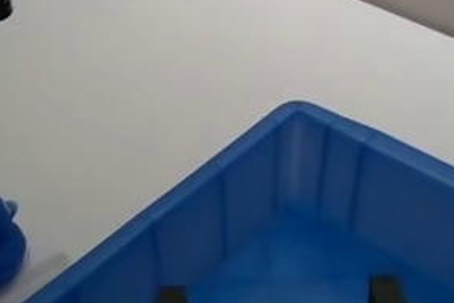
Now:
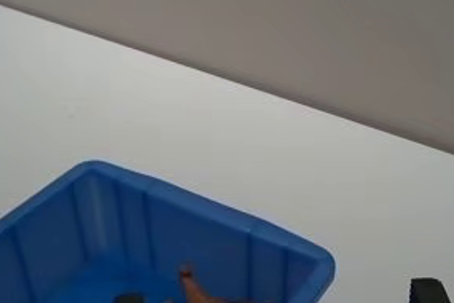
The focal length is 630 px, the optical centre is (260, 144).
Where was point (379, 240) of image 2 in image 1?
out of view
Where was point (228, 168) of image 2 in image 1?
[414, 117]
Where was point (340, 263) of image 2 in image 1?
out of view
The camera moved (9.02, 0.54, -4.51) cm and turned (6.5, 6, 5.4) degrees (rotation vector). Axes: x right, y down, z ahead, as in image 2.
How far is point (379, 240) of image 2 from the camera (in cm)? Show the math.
Match in image 1: out of view, so can't triangulate
Depth ≈ 44.3 cm
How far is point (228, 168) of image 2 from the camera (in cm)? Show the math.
Match in image 1: (414, 117)
Lens distortion: small
Without the rotation = (414, 117) rotated by (-6.5, -6, -5.4) degrees = (346, 177)
Disparity in x = 346 - 228 = 118 px
Pixels from centre = 346 - 260 = 86 px
Depth = (focal length · move right - pixels from centre · move ahead) / disparity = (630 · 9.02 - 86 · (-4.51)) / 118 = (5682.6 - (-387.86)) / 118 = 6070.46 / 118 = 51.4 cm
